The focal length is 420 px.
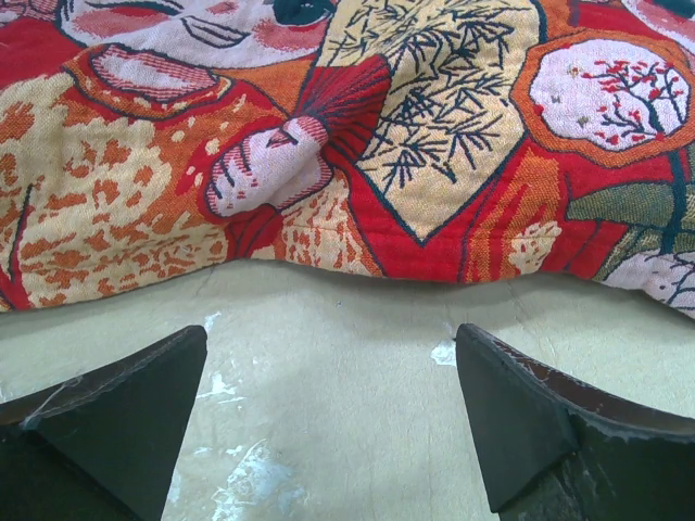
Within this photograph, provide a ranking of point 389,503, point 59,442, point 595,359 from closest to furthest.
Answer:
point 59,442
point 389,503
point 595,359

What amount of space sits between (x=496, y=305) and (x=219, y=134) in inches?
6.92

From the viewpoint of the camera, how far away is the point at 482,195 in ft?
0.665

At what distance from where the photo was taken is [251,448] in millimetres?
208

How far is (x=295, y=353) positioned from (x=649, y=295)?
19.1 cm

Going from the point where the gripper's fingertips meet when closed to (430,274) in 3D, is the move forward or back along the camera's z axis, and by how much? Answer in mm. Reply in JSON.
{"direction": "forward", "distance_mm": 58}

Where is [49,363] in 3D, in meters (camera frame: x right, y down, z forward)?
(-0.168, 0.055, 0.230)

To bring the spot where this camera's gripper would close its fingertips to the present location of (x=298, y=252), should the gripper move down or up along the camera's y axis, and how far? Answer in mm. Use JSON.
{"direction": "up", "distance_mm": 31}

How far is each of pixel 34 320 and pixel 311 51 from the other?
221mm

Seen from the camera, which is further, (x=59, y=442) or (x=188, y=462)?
(x=188, y=462)

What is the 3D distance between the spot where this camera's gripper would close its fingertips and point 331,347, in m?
0.087

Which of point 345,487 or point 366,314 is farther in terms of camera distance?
point 366,314

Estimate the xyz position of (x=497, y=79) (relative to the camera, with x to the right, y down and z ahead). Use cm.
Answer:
(7.1, -9.1, 20.6)

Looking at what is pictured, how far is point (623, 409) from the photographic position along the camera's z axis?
0.243ft

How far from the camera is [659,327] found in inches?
9.25

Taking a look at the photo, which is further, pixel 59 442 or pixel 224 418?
pixel 224 418

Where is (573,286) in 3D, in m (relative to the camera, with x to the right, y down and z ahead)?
(0.131, 0.013, 0.248)

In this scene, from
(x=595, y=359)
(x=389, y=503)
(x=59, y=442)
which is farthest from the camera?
(x=595, y=359)

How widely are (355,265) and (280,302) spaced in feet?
0.203

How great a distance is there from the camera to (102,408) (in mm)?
85

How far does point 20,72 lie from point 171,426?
193 mm

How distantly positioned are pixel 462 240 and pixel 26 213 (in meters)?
0.223

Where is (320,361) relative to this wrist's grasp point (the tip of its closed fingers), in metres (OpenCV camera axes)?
(-0.009, 0.028, 0.081)

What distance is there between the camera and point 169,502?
19.7 cm

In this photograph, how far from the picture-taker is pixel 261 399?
0.219 meters

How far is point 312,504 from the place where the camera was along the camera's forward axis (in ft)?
0.642

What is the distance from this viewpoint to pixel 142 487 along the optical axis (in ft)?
0.336
